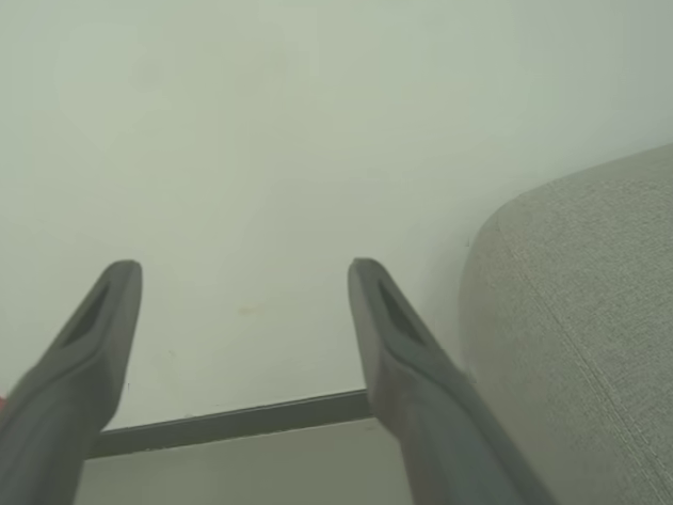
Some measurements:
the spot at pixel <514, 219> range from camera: 0.456 m
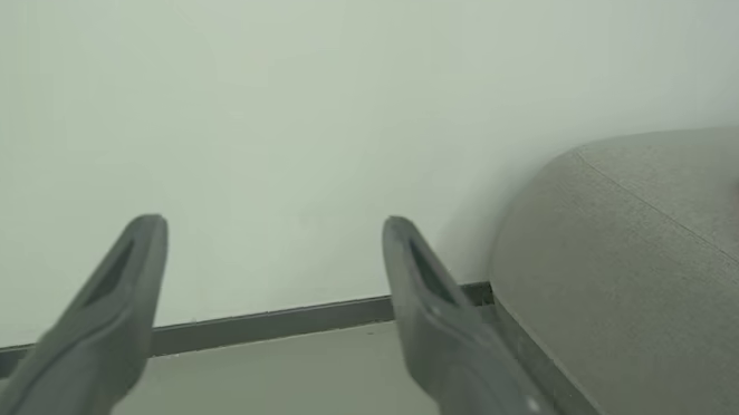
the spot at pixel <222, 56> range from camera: 0.517 m
